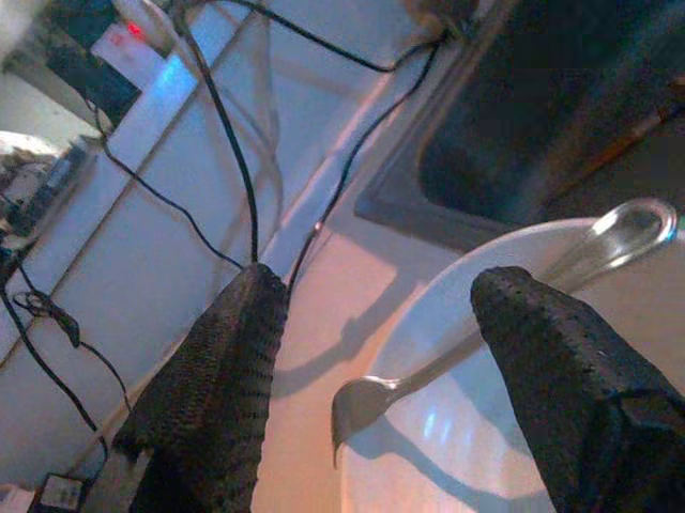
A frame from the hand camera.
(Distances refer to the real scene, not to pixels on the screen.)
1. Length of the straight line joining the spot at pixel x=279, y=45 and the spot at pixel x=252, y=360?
17.7 inches
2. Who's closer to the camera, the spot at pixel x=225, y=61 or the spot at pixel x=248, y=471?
the spot at pixel x=248, y=471
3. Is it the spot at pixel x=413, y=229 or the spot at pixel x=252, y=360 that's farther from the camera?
the spot at pixel x=413, y=229
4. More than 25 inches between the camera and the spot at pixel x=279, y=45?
no
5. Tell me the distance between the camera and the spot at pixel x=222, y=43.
16.7 inches
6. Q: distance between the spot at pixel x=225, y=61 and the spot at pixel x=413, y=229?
9.9 inches
